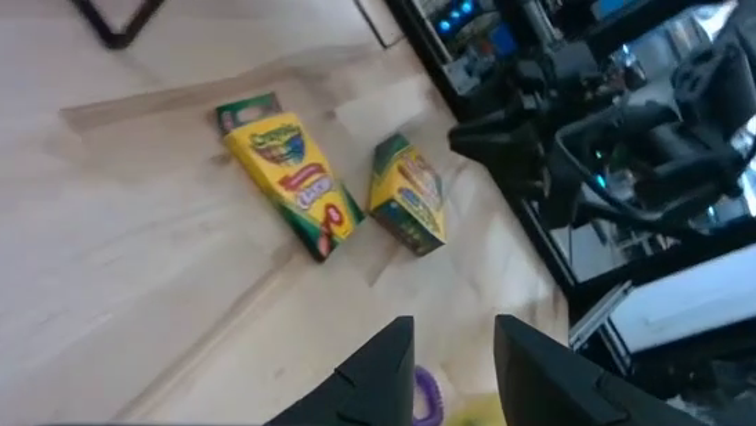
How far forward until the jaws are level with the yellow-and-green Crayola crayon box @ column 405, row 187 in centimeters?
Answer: Around 29.0 cm
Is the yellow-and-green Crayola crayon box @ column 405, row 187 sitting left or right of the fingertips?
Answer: Left
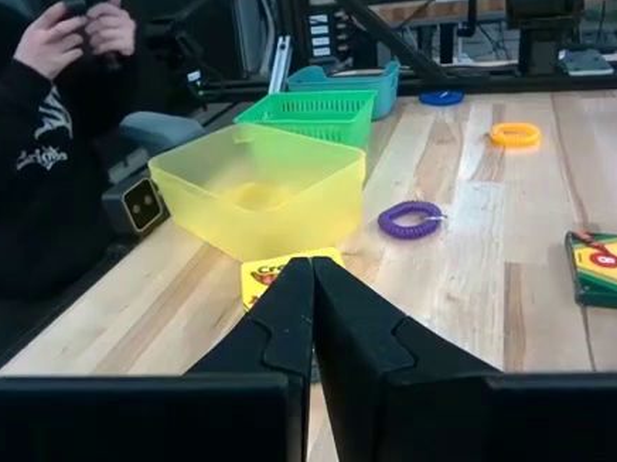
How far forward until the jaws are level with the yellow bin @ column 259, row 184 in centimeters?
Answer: Around 39.0 cm
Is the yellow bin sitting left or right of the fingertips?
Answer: Left
